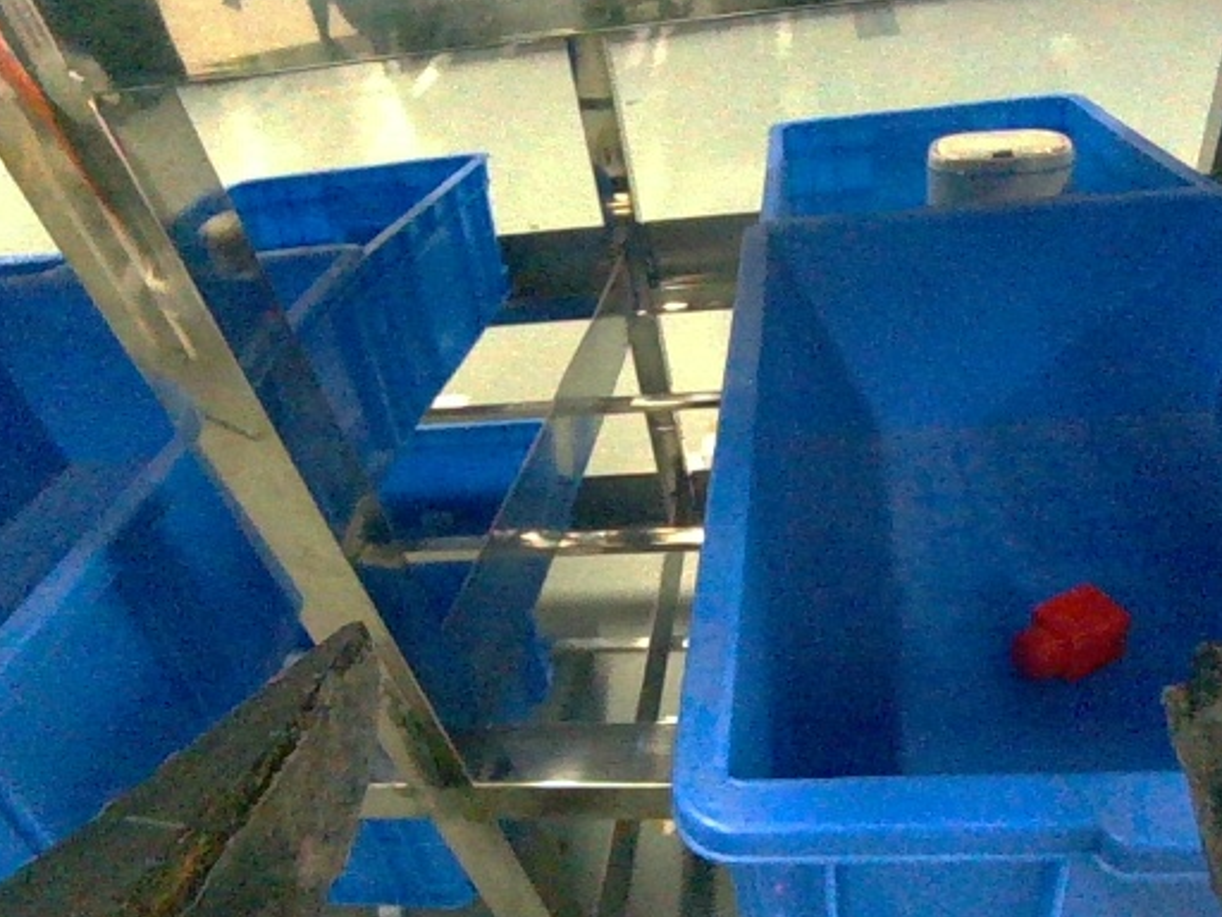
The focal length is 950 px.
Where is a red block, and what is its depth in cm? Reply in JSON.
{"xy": [1079, 634], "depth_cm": 48.5}
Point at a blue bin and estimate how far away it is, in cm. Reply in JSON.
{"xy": [855, 163], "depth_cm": 103.5}
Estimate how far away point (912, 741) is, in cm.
49.5
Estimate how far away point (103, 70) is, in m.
0.26
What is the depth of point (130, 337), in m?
0.32
